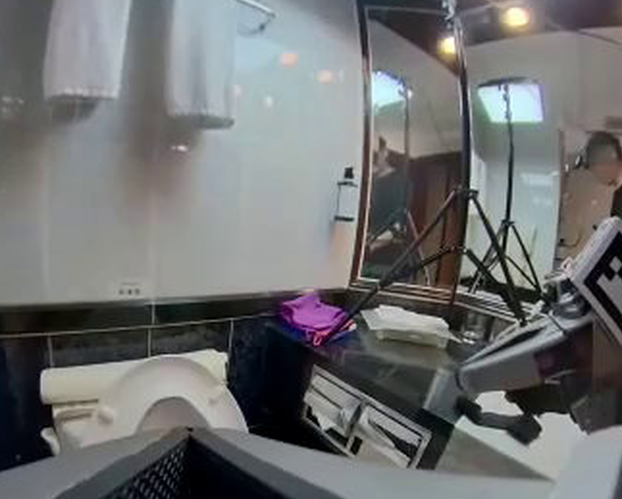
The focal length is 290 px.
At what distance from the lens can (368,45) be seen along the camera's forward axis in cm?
105.3

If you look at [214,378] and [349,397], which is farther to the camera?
[349,397]

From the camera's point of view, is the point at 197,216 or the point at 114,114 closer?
the point at 114,114

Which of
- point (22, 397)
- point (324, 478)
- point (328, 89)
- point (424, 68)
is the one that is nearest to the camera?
point (324, 478)

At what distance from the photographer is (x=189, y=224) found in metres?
0.626

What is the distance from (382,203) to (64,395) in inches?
46.16

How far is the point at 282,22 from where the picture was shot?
77.3 centimetres

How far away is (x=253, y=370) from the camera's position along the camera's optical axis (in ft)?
2.717

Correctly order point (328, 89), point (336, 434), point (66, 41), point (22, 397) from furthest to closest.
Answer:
point (328, 89) > point (336, 434) > point (22, 397) > point (66, 41)

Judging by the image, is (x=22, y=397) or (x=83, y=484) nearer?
(x=83, y=484)

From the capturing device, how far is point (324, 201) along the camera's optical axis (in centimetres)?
94.4

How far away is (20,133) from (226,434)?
62.3cm

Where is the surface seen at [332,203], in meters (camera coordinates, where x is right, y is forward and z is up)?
(0.069, 0.969, 0.145)

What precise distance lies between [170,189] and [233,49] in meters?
0.342

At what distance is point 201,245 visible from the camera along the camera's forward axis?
0.654 meters

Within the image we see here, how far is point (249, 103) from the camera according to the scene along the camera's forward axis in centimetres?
71.2

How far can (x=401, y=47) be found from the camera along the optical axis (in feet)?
4.199

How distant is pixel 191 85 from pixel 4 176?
0.408m

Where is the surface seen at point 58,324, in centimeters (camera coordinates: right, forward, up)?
(-49.7, 42.2, -15.1)

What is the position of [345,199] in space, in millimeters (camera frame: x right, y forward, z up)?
(107, 938, 151)

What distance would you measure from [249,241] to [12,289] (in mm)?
573

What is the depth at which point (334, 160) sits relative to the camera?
0.957 metres

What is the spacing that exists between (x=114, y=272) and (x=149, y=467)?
571 mm
